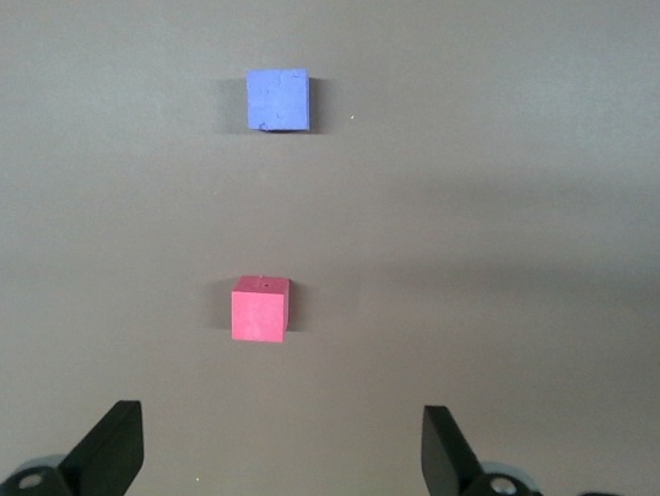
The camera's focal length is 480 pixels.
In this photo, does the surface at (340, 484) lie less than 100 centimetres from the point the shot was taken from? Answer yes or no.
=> Yes.
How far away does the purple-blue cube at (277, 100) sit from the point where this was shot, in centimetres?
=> I'd say 48.5 centimetres.
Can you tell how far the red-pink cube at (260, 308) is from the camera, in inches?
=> It's about 21.2 inches away.
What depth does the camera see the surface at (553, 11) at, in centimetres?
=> 51.9 centimetres, roughly.
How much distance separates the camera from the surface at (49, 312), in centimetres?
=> It's roughly 60.3 centimetres from the lens.
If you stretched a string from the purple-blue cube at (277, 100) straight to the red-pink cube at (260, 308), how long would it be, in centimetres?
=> It's about 22.8 centimetres.
